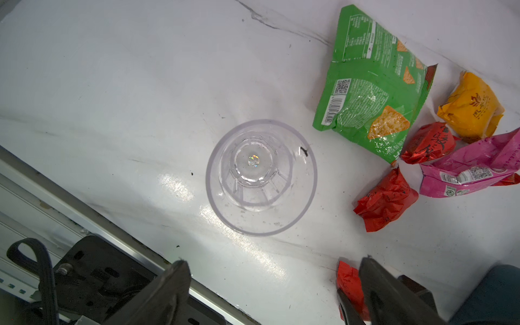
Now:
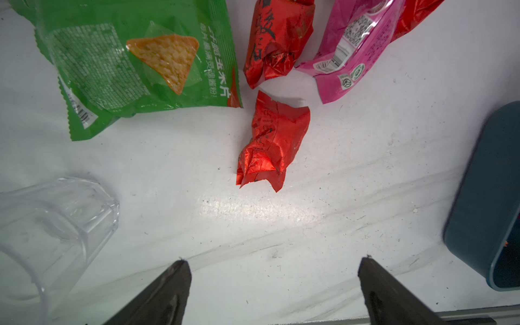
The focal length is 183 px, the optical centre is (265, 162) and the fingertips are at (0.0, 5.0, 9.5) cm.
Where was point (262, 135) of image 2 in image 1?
[397, 191]
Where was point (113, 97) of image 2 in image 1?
[347, 120]
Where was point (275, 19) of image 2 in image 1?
[447, 141]
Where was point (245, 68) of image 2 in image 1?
[413, 151]
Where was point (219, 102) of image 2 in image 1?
[386, 158]
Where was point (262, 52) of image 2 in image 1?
[431, 151]
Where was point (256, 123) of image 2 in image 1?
[397, 182]
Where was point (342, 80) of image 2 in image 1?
[447, 189]
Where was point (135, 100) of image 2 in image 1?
[349, 127]
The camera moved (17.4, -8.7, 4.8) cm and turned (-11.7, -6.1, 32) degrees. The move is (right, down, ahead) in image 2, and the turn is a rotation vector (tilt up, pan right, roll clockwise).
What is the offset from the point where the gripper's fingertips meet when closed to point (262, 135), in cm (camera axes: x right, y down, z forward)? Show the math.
Same point in image 1: (397, 191)
Lens distortion: small
Without the rotation = (397, 191) rotated by (11.7, 6.1, -32) degrees = (417, 67)
Disparity in x = 417 − 262 = 155 px
Pixels from centre = 417 − 265 = 152 px
Depth = (focal length × move right − pixels from centre × move ahead) ÷ disparity = (183 × 17.4 − 152 × 4.8) ÷ 155 = (3184.2 − 729.6) ÷ 155 = 2454.6 ÷ 155 = 15.8 cm
Right of the camera = (x − centre x) × depth ÷ focal length = (262 − 265) × 15.8 ÷ 183 = -0.3 cm
Down from the camera = (y − centre y) × depth ÷ focal length = (135 − 162) × 15.8 ÷ 183 = -2.3 cm
Offset = (right, down, depth) − fingertips = (-0.3, -2.3, 15.8) − (0.0, 5.0, 9.5) = (-0.3, -7.3, 6.3) cm
Between the fingers? no
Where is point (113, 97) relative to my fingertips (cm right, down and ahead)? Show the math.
Same point in image 1: (347, 120)
Lens distortion: small
Without the rotation = (347, 120) rotated by (11.7, 6.1, -32) degrees = (328, 27)
Disparity in x = 328 − 113 = 215 px
Pixels from centre = 328 − 265 = 63 px
Depth = (focal length × move right − pixels from centre × move ahead) ÷ disparity = (183 × 17.4 − 63 × 4.8) ÷ 215 = (3184.2 − 302.4) ÷ 215 = 2881.8 ÷ 215 = 13.4 cm
Right of the camera ≈ -11.2 cm
Down from the camera ≈ -4.4 cm
Offset = (right, down, depth) − fingertips = (-11.2, -4.4, 13.4) − (0.0, 5.0, 9.5) = (-11.2, -9.4, 3.9) cm
Between the fingers? no
